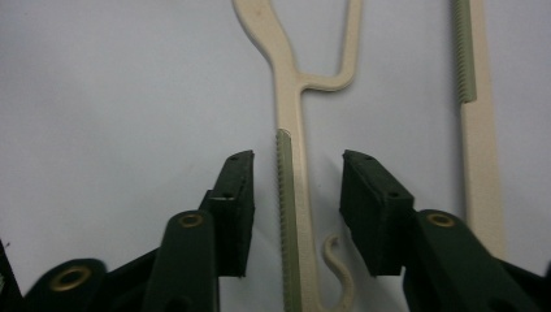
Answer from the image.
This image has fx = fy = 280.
point column 98, row 34 depth (from camera): 14 cm
spatial distance point column 25, row 255 to point column 202, row 172: 7 cm
estimated 3D distance, point column 98, row 34 to point column 437, row 246: 17 cm
point column 35, row 229 z-depth: 11 cm
